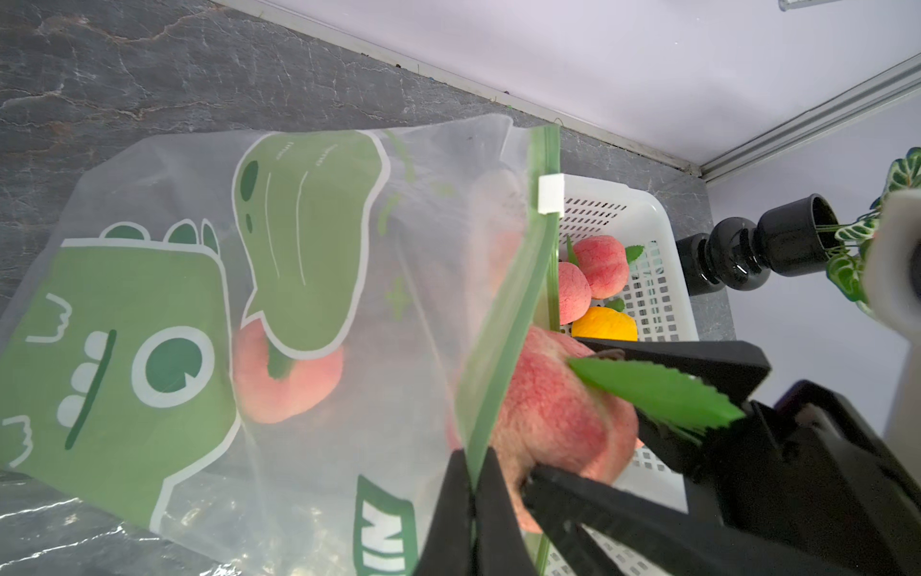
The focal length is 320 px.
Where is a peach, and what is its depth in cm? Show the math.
Pixel: (599, 250)
Endpoints: (594, 236), (614, 294)
Apparent size = √((614 − 594)² + (294 − 236)²) = 61 px
True size ≈ 6.8 cm
Depth = focal length × true size ÷ apparent size = 320 × 6.8 ÷ 61 = 35.7 cm
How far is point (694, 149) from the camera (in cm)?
62.2
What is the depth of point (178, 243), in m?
0.24
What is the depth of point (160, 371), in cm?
21.7
